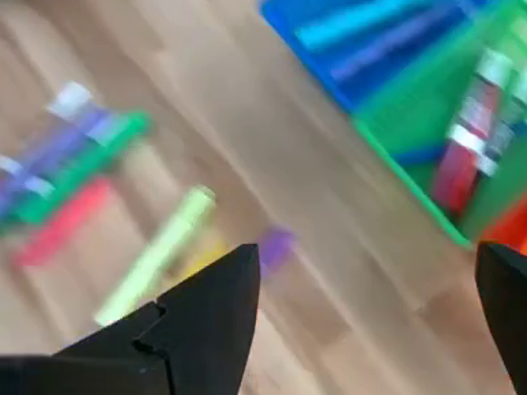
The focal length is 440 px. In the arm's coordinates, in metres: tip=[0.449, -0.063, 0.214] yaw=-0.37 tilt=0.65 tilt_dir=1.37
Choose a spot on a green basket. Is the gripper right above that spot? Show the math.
Green basket: at (403, 120)
Going straight down, the gripper lands at: (384, 295)
Error right in the image: about 0.019 m
Error up in the image: about 0.132 m
Image right, in the arm's axes = (cos(yaw), sin(yaw)) = (cos(-0.37), sin(-0.37)) = (0.932, -0.362)
Image up, in the arm's axes = (-sin(yaw), cos(yaw)) = (0.362, 0.932)
Move = error right * image right + error up * image up = 0.019 * (0.932, -0.362) + 0.132 * (0.362, 0.932) = (0.065, 0.116) m
Target = tip + move = (0.449, -0.063) + (0.065, 0.116) = (0.514, 0.053) m
Length of the move = sqrt(0.065^2 + 0.116^2) = 0.133 m
Lined up (within 0.02 m)? 0.133 >= 0.02, so no
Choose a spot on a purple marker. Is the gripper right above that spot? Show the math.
Purple marker: at (410, 29)
Going straight down, the gripper lands at: (384, 295)
Error right in the image: about 0.028 m
Error up in the image: about 0.208 m
Image right, in the arm's axes = (cos(yaw), sin(yaw)) = (cos(-0.37), sin(-0.37)) = (0.932, -0.362)
Image up, in the arm's axes = (-sin(yaw), cos(yaw)) = (0.362, 0.932)
Move = error right * image right + error up * image up = 0.028 * (0.932, -0.362) + 0.208 * (0.362, 0.932) = (0.101, 0.184) m
Target = tip + move = (0.449, -0.063) + (0.101, 0.184) = (0.550, 0.121) m
Length of the move = sqrt(0.101^2 + 0.184^2) = 0.210 m
Lined up (within 0.02 m)? 0.210 >= 0.02, so no
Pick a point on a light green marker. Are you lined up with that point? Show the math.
Light green marker: at (177, 230)
Going straight down, the gripper lands at: (384, 295)
Error right in the image: about -0.151 m
Error up in the image: about 0.046 m
Image right, in the arm's axes = (cos(yaw), sin(yaw)) = (cos(-0.37), sin(-0.37)) = (0.932, -0.362)
Image up, in the arm's axes = (-sin(yaw), cos(yaw)) = (0.362, 0.932)
Move = error right * image right + error up * image up = -0.151 * (0.932, -0.362) + 0.046 * (0.362, 0.932) = (-0.124, 0.098) m
Target = tip + move = (0.449, -0.063) + (-0.124, 0.098) = (0.325, 0.035) m
Length of the move = sqrt((-0.124)^2 + 0.098^2) = 0.158 m
Lined up (within 0.02 m)? 0.158 >= 0.02, so no
